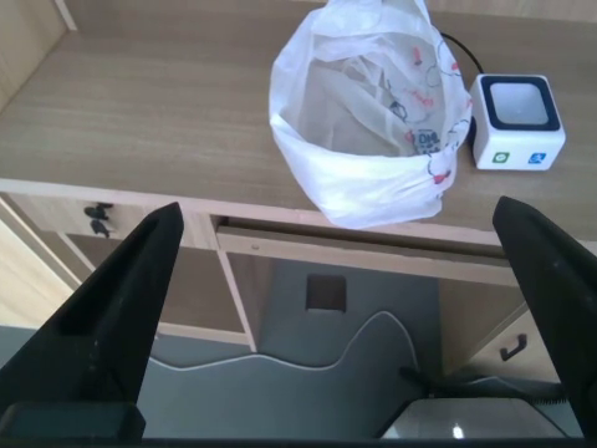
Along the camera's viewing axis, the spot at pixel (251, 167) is 523 mm out.
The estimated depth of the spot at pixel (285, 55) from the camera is 501 mm.
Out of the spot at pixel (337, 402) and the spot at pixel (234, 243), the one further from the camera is the spot at pixel (337, 402).
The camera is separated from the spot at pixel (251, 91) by 609 mm.
